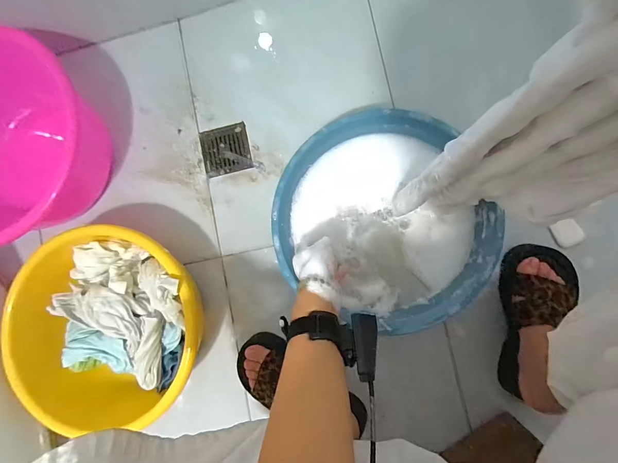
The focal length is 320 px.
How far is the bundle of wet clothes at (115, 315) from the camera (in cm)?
56.2
